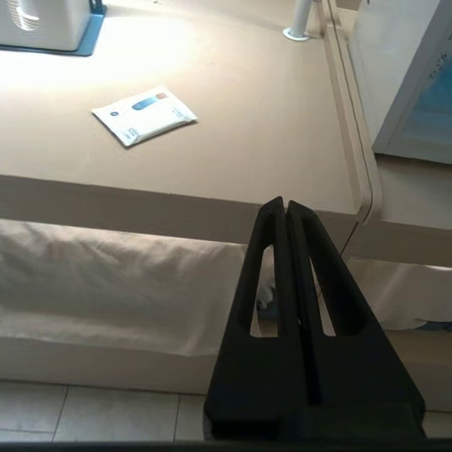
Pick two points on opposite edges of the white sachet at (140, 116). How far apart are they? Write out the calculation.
True size ≈ 11.9 cm
Edge pixels: (108, 128), (182, 102)
Size in pixels = √((182 - 108)² + (128 - 102)²) = 78 px
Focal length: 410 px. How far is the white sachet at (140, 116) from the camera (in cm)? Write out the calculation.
Distance = focal length · true size / size in pixels = 410 · 11.9 / 78 = 62.6 cm
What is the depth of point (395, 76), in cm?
54.2
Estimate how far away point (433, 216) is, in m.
0.56
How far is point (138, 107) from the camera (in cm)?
61.7
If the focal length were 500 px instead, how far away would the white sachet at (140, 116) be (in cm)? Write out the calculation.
Distance = focal length · true size / size in pixels = 500 · 11.9 / 78 = 76.3 cm
